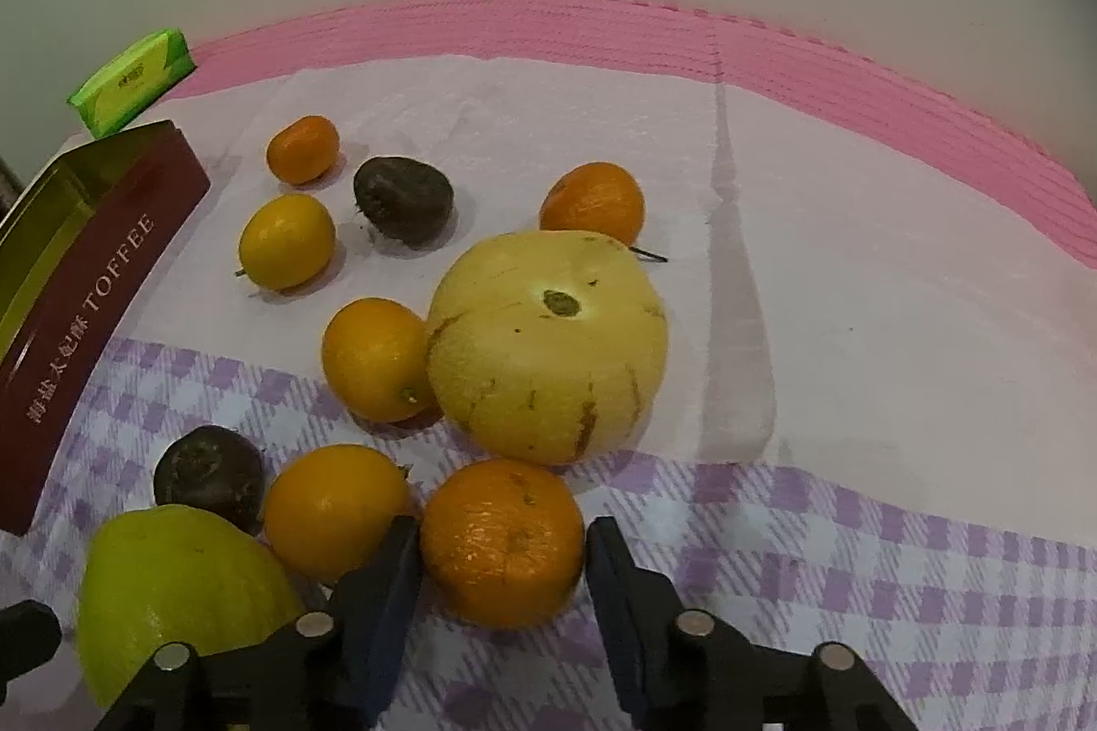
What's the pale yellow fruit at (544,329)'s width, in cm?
6 cm.
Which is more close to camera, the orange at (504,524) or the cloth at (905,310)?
The orange.
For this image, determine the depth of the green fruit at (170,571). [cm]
8 cm.
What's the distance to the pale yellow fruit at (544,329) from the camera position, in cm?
11 cm.
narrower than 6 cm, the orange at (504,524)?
Yes.
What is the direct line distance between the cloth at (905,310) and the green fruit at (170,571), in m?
0.26 m.
